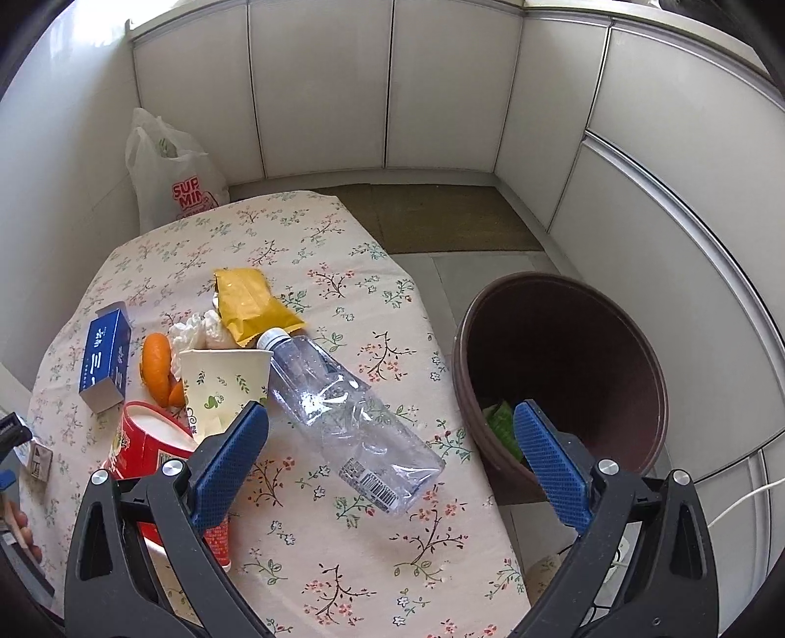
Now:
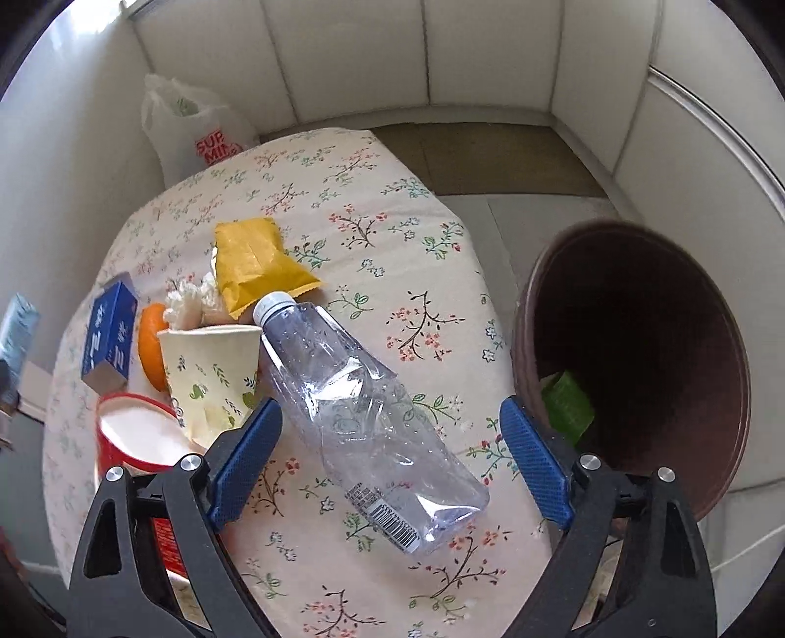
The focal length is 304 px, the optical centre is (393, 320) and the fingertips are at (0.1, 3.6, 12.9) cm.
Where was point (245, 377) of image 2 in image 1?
[262, 386]
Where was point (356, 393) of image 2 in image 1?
[342, 403]
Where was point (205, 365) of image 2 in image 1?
[227, 377]
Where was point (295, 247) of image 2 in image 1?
[282, 295]
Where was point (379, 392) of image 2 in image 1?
[359, 401]
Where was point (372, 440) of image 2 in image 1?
[353, 438]
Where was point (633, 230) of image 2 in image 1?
[555, 280]
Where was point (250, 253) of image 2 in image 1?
[249, 296]
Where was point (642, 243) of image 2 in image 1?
[564, 290]
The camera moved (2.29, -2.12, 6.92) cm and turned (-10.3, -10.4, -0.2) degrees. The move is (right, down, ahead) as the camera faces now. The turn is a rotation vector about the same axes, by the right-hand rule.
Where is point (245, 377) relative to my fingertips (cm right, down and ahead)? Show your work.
In image 1: (262, 386)
Lens distortion: large, but it mostly cancels out here
Without the rotation = (262, 386) rotated by (10.3, 10.4, 0.2) degrees = (325, 328)
Parallax in x = 325 - 245 = 80 px
Pixels from centre = 325 - 393 = -68 px
Depth = (focal length * move right - pixels from centre * move ahead) / parallax = (304 * 2.29 - (-68) * 6.92) / 80 = (696.16 - (-470.56)) / 80 = 1166.72 / 80 = 14.6 cm
Right of the camera: about -7.9 cm
Down from the camera: about 3.0 cm
From the fingertips = (right, down, depth) - fingertips = (-7.9, 3.0, 14.6) - (0.1, 3.6, 12.9) = (-8.0, -0.6, 1.7) cm
Would the fingertips close on that exact spot? no
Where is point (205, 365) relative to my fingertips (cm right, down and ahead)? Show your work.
In image 1: (227, 377)
Lens distortion: large, but it mostly cancels out here
Without the rotation = (227, 377) rotated by (10.3, 10.4, 0.2) degrees = (295, 319)
Parallax in x = 295 - 205 = 90 px
Pixels from centre = 295 - 393 = -98 px
Depth = (focal length * move right - pixels from centre * move ahead) / parallax = (304 * 2.29 - (-98) * 6.92) / 90 = (696.16 - (-678.16)) / 90 = 1374.32 / 90 = 15.3 cm
Right of the camera: about -11.2 cm
Down from the camera: about 2.6 cm
From the fingertips = (right, down, depth) - fingertips = (-11.2, 2.6, 15.3) - (0.1, 3.6, 12.9) = (-11.3, -1.0, 2.4) cm
Would the fingertips close on that exact spot? no
